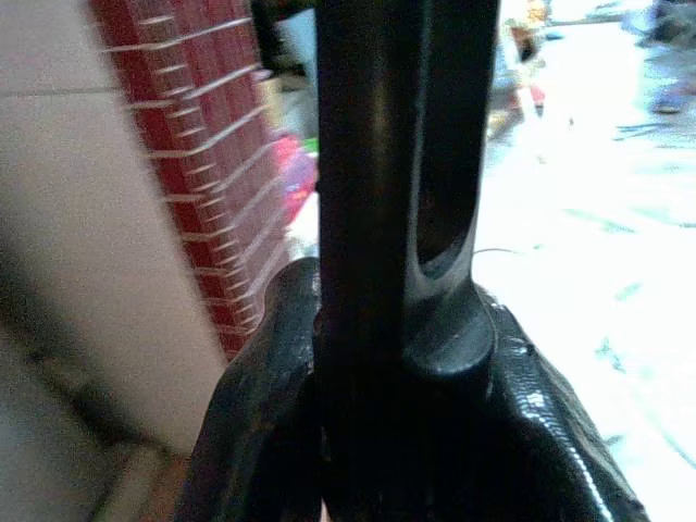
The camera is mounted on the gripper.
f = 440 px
Of the pair the point at (236, 307) and the point at (131, 462), the one farther out is the point at (131, 462).
The z-distance from the camera to the point at (226, 380) is 6.6 cm.
Relative to the camera, the point at (153, 110) sits at a depth of 44.8 cm.
With the point at (60, 119) set to zero depth, the point at (131, 496) sits at 34.9 cm.
The point at (252, 258) appears at a camera distance of 60.6 cm.
The point at (131, 496) and the point at (60, 119) are 71.7 cm apart.
A straight line from the point at (153, 110) to the point at (236, 307) would be 26.3 cm long.
